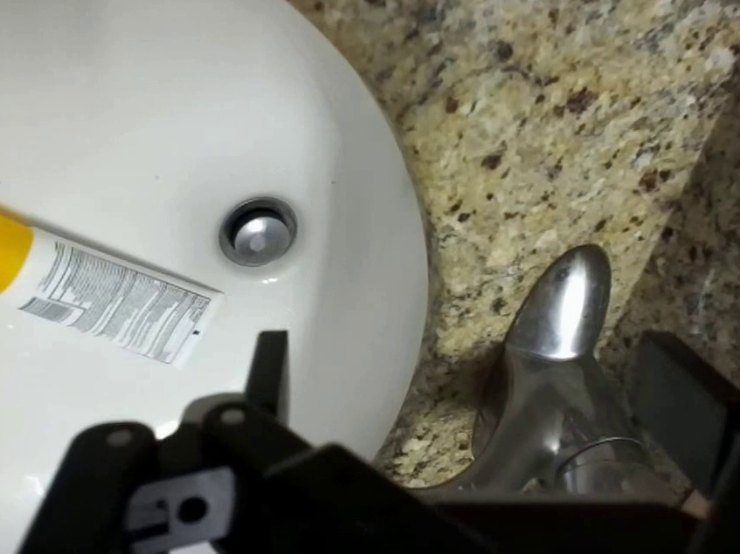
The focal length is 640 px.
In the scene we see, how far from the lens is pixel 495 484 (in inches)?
10.94

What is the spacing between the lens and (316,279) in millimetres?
408

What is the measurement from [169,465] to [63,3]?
0.233 meters

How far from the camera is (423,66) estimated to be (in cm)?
21.5

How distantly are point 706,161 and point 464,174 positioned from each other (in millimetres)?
120

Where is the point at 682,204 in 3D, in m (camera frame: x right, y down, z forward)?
(0.146, -0.034, 0.305)

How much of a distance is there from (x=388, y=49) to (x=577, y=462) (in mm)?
200

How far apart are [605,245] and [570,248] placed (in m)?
0.020

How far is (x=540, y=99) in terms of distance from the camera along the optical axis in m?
0.241

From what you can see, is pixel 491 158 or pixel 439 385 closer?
pixel 491 158

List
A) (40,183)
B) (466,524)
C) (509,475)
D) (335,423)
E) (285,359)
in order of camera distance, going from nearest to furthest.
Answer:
(466,524) < (285,359) < (509,475) < (40,183) < (335,423)

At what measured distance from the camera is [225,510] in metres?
0.115

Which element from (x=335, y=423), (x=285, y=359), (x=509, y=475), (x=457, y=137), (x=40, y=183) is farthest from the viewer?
(x=335, y=423)

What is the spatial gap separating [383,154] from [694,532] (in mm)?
204

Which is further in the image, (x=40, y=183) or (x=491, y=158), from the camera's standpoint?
(x=40, y=183)

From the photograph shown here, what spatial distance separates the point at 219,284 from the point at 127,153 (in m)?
0.107

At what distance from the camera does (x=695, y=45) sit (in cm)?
25.3

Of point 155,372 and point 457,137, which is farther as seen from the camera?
point 155,372

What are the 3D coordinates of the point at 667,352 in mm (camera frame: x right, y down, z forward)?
(67, 17, 148)

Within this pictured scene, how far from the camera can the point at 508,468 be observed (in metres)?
0.286

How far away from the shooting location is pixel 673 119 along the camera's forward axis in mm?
273

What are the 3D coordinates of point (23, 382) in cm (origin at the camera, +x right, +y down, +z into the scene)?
(-20.5, 6.2, 37.1)

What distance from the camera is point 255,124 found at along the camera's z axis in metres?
0.355
